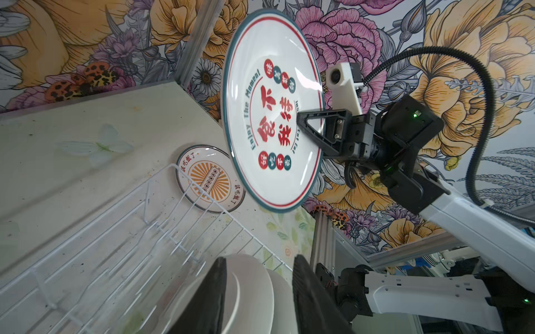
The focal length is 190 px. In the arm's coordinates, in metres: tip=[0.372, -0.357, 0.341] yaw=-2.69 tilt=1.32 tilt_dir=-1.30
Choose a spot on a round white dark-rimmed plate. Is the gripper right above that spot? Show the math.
Round white dark-rimmed plate: at (272, 81)
Going straight down, the gripper lands: below the picture
Gap right in the picture: about 0.005 m
Gap up in the picture: about 0.178 m
Picture right, in the arm's axes = (cos(yaw), sin(yaw)) = (cos(-2.69), sin(-2.69)) = (-0.900, -0.436)
Picture up, in the arm's axes = (-sin(yaw), cos(yaw)) = (0.436, -0.900)
Move = gap right * picture right + gap up * picture up = 0.005 * (-0.900, -0.436) + 0.178 * (0.436, -0.900) = (0.073, -0.162) m
New position = tip + move = (0.372, -0.357) + (0.073, -0.162) = (0.445, -0.519) m
Length of the move = sqrt(0.073^2 + (-0.162)^2) = 0.178 m
Lined up (within 0.02 m)? 0.178 >= 0.02, so no
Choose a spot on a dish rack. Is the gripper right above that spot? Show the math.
Dish rack: at (106, 284)
Going straight down, the gripper lands: below the picture
Gap right in the picture: about -0.064 m
Gap up in the picture: about 0.056 m
Picture right, in the arm's axes = (cos(yaw), sin(yaw)) = (cos(-2.69), sin(-2.69)) = (-0.900, -0.436)
Picture up, in the arm's axes = (-sin(yaw), cos(yaw)) = (0.436, -0.900)
Move = gap right * picture right + gap up * picture up = -0.064 * (-0.900, -0.436) + 0.056 * (0.436, -0.900) = (0.082, -0.022) m
New position = tip + move = (0.372, -0.357) + (0.082, -0.022) = (0.454, -0.379) m
Length of the move = sqrt(0.082^2 + (-0.022)^2) = 0.085 m
Lined up (within 0.02 m)? 0.085 >= 0.02, so no
